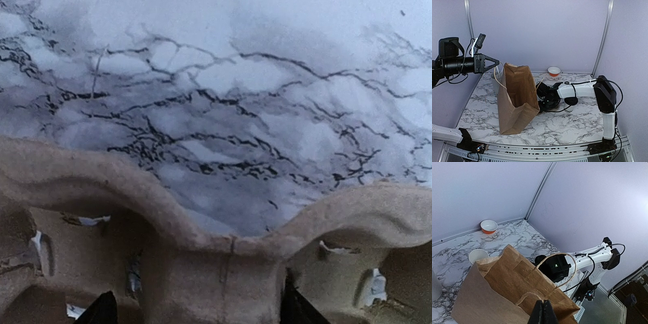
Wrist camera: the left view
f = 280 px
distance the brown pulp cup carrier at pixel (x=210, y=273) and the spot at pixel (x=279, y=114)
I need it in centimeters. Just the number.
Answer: 6.4
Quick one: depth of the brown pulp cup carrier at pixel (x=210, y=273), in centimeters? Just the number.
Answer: 7.3
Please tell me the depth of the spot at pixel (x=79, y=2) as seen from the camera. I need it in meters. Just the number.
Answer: 0.098
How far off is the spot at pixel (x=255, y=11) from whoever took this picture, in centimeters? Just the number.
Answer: 10.2
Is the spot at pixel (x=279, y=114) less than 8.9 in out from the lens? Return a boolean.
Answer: true
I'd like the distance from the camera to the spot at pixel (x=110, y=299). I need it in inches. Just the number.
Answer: 3.3
